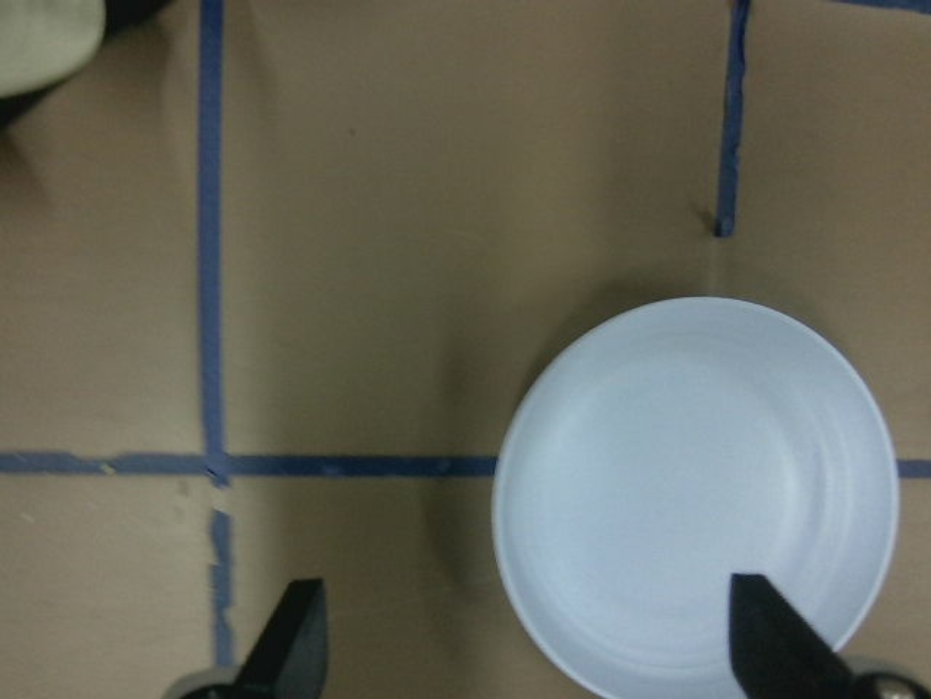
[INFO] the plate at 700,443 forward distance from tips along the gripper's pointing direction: 0.182m
